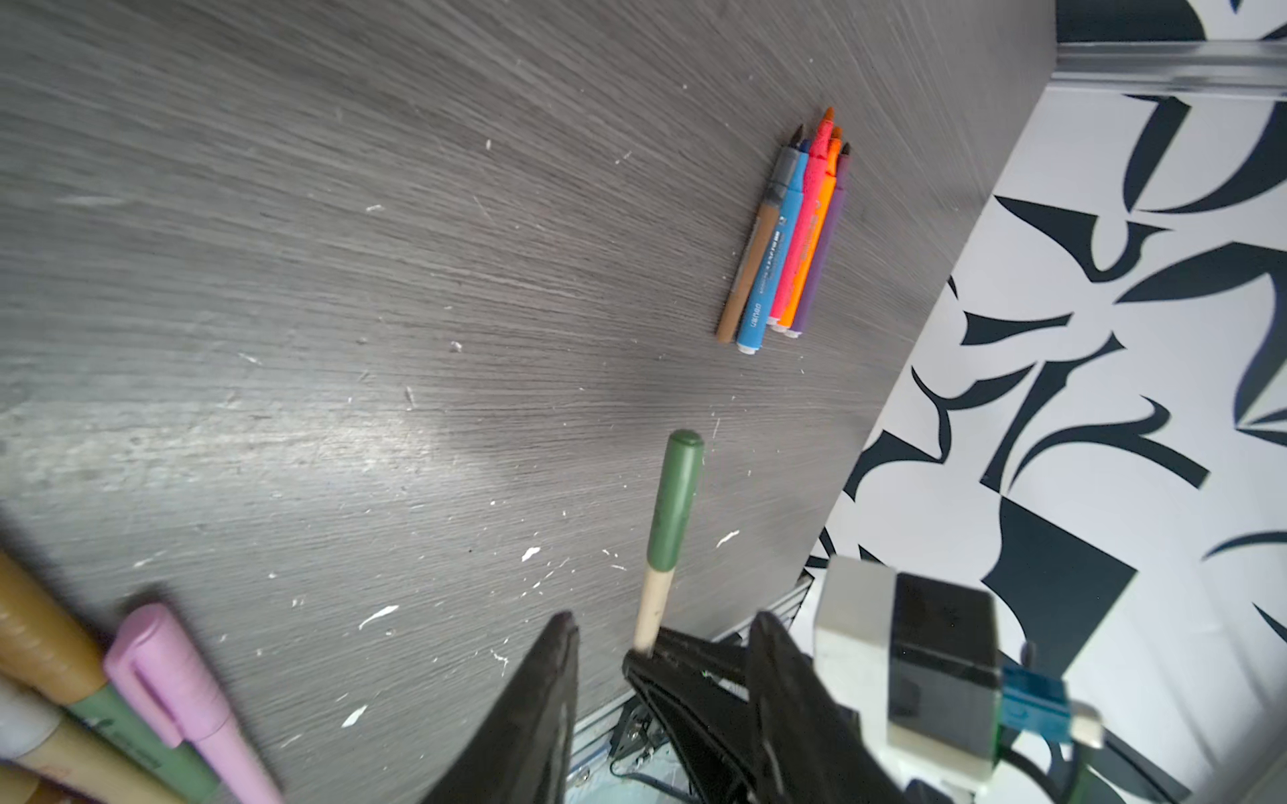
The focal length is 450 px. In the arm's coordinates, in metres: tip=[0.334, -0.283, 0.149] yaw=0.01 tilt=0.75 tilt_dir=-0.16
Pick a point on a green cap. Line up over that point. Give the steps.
Green cap: at (681, 464)
Going straight down, the gripper lands at: (428, 380)
Gap right in the picture ≈ 0.048 m
Gap up in the picture ≈ -0.009 m
Picture right, in the arm's axes = (cos(yaw), sin(yaw)) = (cos(0.01), sin(0.01)) = (1.000, 0.010)
Picture up, in the arm's axes = (-sin(yaw), cos(yaw)) = (-0.010, 1.000)
Move = gap right × picture right + gap up × picture up = 0.048 × (1.000, 0.010) + (-0.009) × (-0.010, 1.000) = (0.048, -0.009) m
New position = tip + move = (0.334, -0.283) + (0.048, -0.009) = (0.382, -0.292) m
Distance to move = √(0.048² + (-0.009)²) = 0.049 m
Lined up to begin with (within 0.02 m)? 0.049 ≥ 0.02, so no
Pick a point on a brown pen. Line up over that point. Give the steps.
Brown pen: at (775, 193)
Going straight down, the gripper lands at: (428, 380)
Gap right in the picture ≈ 0.201 m
Gap up in the picture ≈ 0.038 m
Picture right, in the arm's axes = (cos(yaw), sin(yaw)) = (cos(0.01), sin(0.01)) = (1.000, 0.010)
Picture up, in the arm's axes = (-sin(yaw), cos(yaw)) = (-0.010, 1.000)
Move = gap right × picture right + gap up × picture up = 0.201 × (1.000, 0.010) + 0.038 × (-0.010, 1.000) = (0.201, 0.040) m
New position = tip + move = (0.334, -0.283) + (0.201, 0.040) = (0.535, -0.243) m
Distance to move = √(0.201² + 0.040²) = 0.205 m
Lined up to begin with (within 0.02 m)? 0.205 ≥ 0.02, so no
